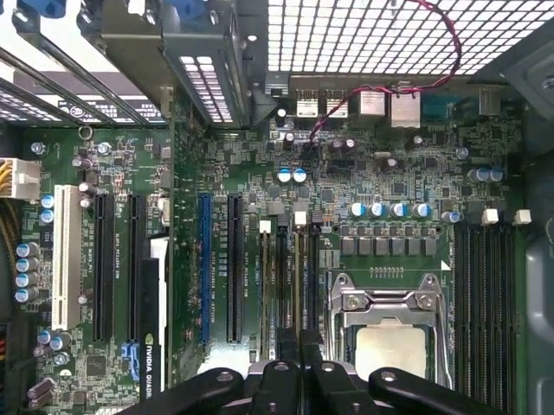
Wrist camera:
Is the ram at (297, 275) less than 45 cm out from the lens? Yep.
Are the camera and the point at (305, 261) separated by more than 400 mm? Nope.
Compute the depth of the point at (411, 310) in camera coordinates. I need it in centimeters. 21.1 cm.
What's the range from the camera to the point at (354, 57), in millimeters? 165 mm.
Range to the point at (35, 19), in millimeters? 108 mm.
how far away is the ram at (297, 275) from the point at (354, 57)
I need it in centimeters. 12.7 cm.
